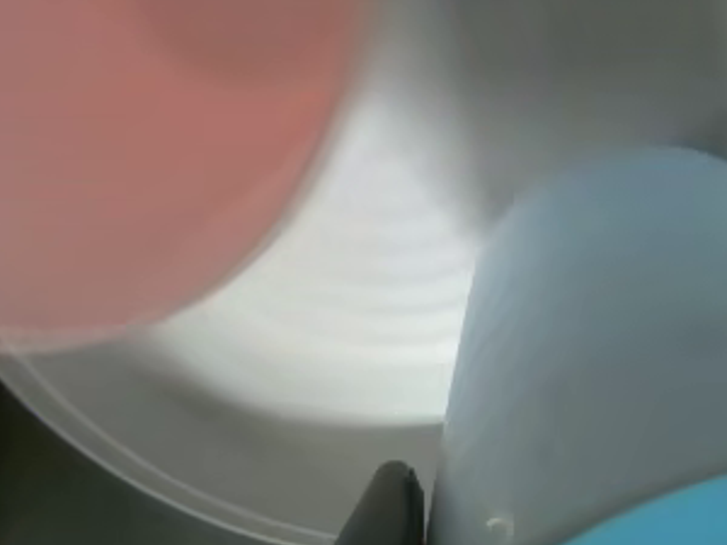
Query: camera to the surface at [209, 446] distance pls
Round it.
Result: The surface at [209, 446] appears at a camera distance of 18 cm.
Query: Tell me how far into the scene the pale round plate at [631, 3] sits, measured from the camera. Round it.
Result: The camera is separated from the pale round plate at [631, 3] by 14 cm.
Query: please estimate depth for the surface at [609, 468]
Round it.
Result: The distance between the lens and the surface at [609, 468] is 6 cm.
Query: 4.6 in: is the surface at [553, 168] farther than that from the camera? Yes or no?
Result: Yes.
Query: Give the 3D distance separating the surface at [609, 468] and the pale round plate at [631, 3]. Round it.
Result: From the surface at [609, 468] to the pale round plate at [631, 3] it is 11 cm.
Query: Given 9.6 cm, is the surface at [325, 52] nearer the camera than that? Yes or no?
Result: No.
